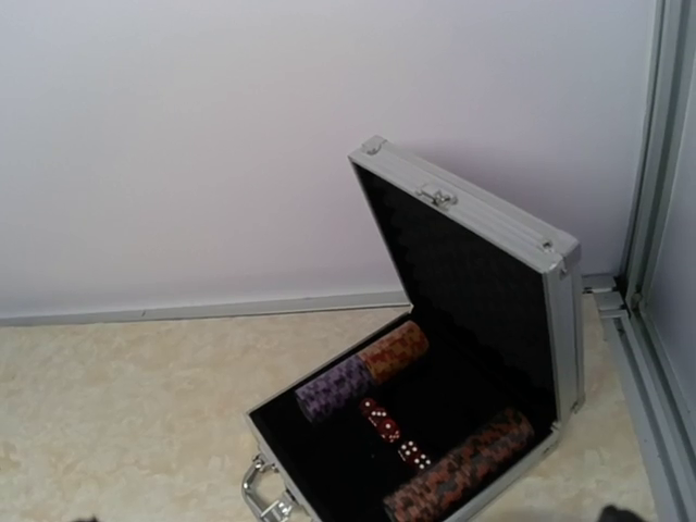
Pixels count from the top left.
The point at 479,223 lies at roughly 34.4 cm from the camera.
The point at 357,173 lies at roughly 45.2 cm from the camera.
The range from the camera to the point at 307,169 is 57.6 cm.
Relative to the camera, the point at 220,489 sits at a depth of 49.1 cm.
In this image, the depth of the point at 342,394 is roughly 51.4 cm.
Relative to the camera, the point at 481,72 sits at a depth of 49.3 cm.
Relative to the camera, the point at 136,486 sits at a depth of 50.6 cm.
